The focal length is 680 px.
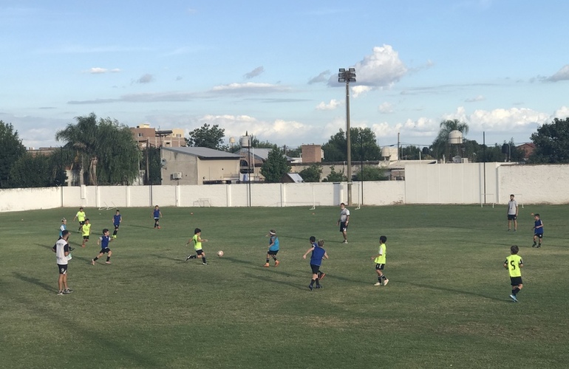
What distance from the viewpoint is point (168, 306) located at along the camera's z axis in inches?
792

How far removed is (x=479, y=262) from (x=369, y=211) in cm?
3357

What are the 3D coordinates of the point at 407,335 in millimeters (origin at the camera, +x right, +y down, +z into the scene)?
(2902, 3564, 16062)

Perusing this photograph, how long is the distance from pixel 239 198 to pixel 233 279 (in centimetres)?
4803

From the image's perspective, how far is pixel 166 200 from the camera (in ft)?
247

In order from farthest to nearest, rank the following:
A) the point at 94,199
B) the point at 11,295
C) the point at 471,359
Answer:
the point at 94,199 > the point at 11,295 > the point at 471,359

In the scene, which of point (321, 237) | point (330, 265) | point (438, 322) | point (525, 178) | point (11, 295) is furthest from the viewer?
point (525, 178)

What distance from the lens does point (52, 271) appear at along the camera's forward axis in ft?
92.9

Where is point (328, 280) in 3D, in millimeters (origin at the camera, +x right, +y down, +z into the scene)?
(1566, 3407, 24250)

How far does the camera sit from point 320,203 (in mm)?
69625

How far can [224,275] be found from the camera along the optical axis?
25859 millimetres

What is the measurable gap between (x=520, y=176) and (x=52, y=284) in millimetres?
48592

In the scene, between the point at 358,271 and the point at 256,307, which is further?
the point at 358,271

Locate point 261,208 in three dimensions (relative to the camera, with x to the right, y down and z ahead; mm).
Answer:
(-2339, 2413, 68438)

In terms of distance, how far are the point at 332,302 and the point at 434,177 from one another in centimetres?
4814

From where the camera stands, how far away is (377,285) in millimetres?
22812

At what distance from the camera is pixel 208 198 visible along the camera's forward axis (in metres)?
73.9

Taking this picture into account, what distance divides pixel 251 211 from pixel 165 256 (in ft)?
108

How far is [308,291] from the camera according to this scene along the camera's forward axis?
22.2 m

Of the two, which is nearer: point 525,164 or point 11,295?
point 11,295

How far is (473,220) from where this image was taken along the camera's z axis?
158 ft

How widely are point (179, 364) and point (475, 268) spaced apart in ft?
50.1

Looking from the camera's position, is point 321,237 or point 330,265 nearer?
point 330,265
